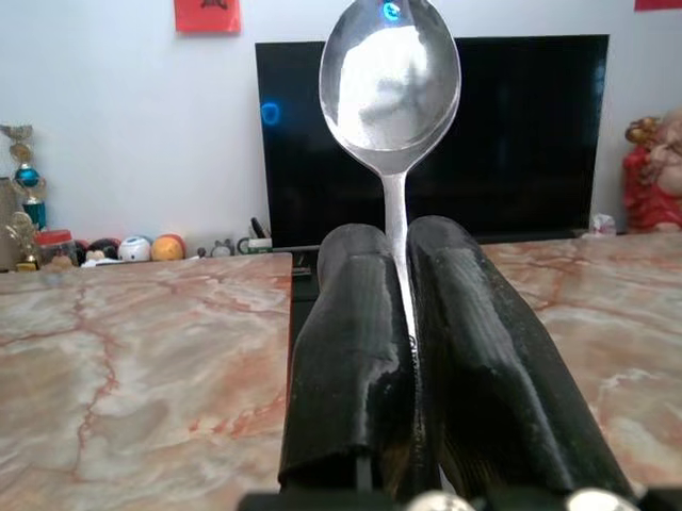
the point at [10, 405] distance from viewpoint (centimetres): 42.9
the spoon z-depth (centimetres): 11.5
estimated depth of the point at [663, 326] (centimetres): 55.1
